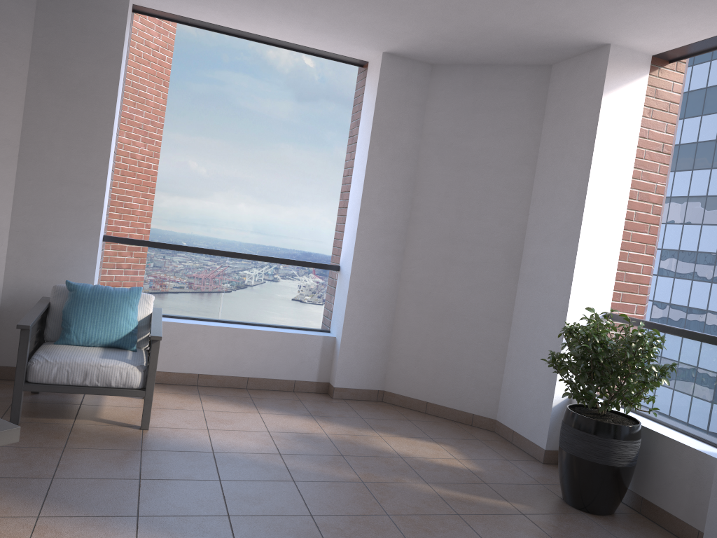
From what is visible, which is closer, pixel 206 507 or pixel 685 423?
pixel 206 507

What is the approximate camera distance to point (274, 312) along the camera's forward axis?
17.6 ft

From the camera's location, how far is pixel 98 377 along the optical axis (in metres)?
3.73

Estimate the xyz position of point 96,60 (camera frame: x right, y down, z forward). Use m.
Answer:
(-1.87, -1.49, 4.43)

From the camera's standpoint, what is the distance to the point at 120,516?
107 inches

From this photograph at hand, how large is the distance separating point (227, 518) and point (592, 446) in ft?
6.60

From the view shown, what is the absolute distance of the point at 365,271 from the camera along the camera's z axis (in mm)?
5211

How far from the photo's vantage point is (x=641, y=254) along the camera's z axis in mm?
4412

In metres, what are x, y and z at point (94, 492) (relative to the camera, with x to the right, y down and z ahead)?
(-1.24, 1.05, 2.92)

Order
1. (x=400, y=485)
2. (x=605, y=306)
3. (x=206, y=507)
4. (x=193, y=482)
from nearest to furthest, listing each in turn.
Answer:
(x=206, y=507), (x=193, y=482), (x=400, y=485), (x=605, y=306)

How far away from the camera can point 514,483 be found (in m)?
3.86

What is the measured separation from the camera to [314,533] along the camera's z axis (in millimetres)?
2831

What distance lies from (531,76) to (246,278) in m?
2.82

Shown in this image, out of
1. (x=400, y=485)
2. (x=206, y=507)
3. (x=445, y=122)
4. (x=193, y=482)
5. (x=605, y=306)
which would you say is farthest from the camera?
(x=445, y=122)

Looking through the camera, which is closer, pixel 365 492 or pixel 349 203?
pixel 365 492

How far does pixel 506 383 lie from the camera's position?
4.85 meters

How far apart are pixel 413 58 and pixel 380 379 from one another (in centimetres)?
271

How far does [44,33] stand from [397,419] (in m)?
3.81

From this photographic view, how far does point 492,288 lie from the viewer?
195 inches

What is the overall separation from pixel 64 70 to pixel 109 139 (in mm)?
543

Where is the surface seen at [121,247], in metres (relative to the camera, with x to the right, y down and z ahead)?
(-1.88, -0.17, 4.92)

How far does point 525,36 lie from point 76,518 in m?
3.91

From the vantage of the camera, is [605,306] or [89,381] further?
[605,306]
